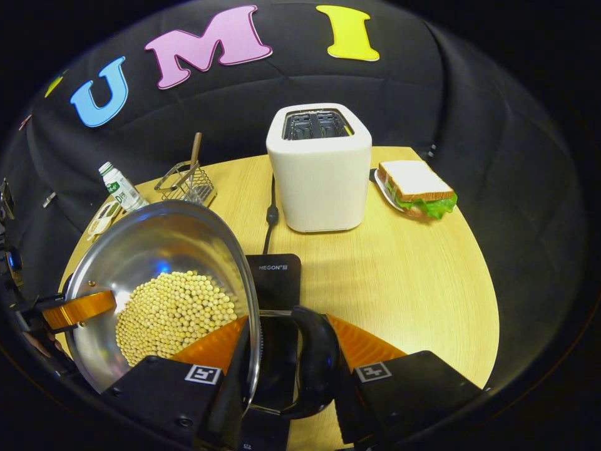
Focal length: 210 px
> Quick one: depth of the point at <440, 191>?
25.2cm.
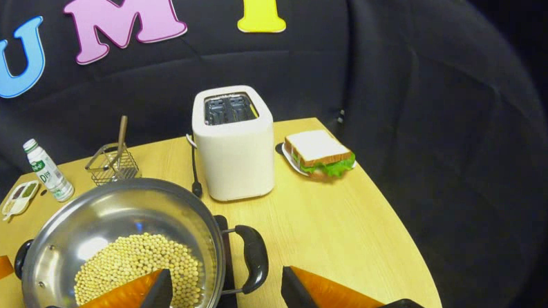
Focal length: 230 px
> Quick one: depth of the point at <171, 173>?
46.2cm.
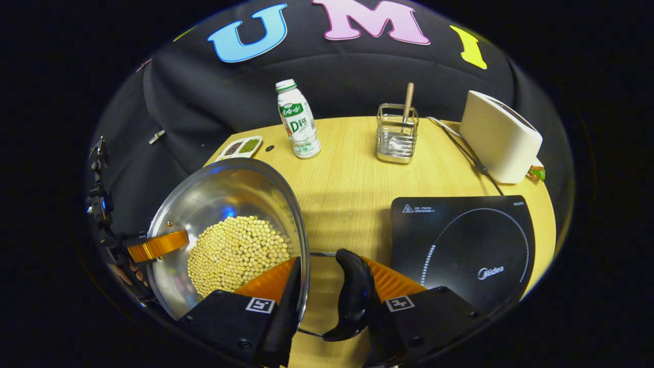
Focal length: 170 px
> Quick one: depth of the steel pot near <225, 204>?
20.9cm.
